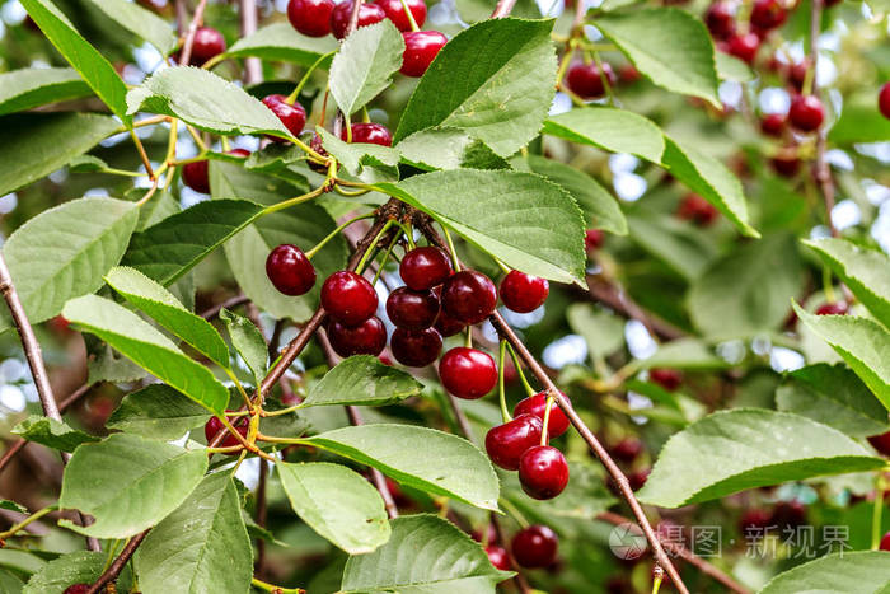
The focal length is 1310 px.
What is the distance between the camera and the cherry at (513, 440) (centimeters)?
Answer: Approx. 42 centimeters.
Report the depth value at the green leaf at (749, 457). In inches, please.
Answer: Approx. 19 inches.
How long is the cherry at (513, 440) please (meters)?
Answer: Approx. 0.02 meters.
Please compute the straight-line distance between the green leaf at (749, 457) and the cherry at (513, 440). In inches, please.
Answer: Approx. 4 inches.
